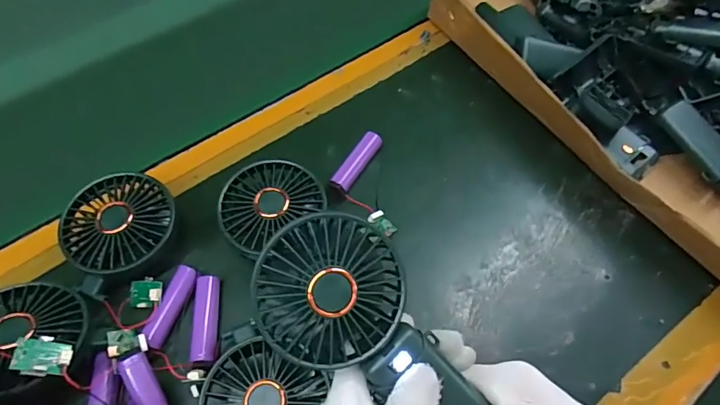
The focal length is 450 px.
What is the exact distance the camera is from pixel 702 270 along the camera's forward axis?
1.280 ft

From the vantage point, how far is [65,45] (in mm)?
572

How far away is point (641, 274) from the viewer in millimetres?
392

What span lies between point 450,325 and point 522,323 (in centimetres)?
5.9

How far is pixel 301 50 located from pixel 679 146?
1.506 ft

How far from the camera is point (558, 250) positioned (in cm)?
40.2

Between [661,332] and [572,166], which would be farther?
[572,166]

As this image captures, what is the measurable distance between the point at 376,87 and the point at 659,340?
34.4cm

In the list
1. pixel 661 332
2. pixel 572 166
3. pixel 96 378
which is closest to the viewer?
pixel 96 378

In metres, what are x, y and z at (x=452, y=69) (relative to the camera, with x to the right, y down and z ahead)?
(0.102, -0.146, 0.497)

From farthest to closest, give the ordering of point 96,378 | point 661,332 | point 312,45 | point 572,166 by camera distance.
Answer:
point 312,45 > point 572,166 > point 661,332 > point 96,378

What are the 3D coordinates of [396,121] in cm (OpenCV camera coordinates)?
(3.7, -8.2, 45.8)

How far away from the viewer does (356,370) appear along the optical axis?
0.27 metres

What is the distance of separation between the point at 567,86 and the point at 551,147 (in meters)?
0.06

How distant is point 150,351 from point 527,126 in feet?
1.31

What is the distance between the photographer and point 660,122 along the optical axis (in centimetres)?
42.8

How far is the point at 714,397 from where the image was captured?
1002 millimetres

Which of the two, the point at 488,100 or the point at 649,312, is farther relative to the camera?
the point at 488,100

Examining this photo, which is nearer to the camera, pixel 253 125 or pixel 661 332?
pixel 661 332

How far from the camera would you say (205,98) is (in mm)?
624

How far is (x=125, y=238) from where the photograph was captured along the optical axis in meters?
0.36

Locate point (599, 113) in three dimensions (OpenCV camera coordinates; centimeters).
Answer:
(21.2, -7.9, 40.2)

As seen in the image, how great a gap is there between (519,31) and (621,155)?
160 mm
